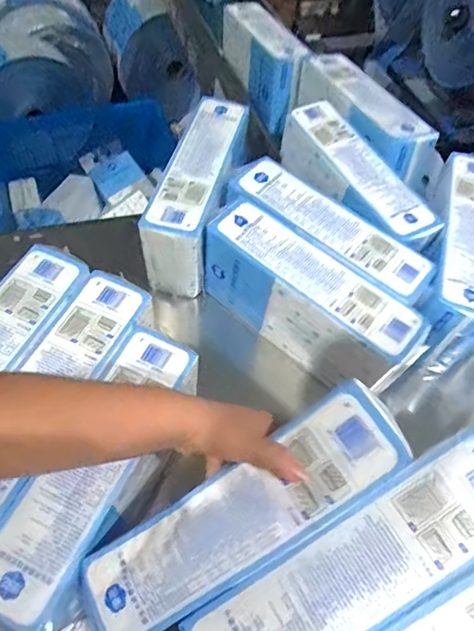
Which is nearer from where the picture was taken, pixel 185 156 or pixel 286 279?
pixel 286 279

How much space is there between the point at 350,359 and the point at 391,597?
0.311 meters

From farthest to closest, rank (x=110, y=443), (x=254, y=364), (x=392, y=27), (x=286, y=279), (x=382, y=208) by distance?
(x=392, y=27), (x=254, y=364), (x=382, y=208), (x=286, y=279), (x=110, y=443)

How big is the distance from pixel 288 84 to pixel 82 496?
33.15 inches

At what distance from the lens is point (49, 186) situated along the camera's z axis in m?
1.579

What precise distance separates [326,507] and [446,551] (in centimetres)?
10.2

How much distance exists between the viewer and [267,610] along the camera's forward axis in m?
0.405

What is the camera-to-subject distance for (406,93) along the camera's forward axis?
7.133 feet

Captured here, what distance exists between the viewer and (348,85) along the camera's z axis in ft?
2.958

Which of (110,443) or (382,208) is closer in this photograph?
(110,443)

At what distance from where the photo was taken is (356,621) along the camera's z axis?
1.299 feet

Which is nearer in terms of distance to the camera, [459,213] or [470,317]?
[470,317]

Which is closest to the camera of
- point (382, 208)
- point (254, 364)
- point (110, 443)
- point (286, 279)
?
point (110, 443)

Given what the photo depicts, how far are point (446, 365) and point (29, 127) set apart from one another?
146.9cm

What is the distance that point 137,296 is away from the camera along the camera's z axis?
59.7 cm

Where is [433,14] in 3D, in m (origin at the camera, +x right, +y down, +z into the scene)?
(0.774, -1.185, 1.908)

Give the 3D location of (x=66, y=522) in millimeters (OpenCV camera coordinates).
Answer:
(-162, 197, 465)

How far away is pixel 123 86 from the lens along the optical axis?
2.088 metres

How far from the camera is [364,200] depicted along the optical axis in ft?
2.386

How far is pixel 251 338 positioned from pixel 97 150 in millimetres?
1103

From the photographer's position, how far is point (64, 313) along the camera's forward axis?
1.928 feet

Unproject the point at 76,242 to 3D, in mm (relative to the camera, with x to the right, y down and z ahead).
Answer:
(-275, -125, 834)

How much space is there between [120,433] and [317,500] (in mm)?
177
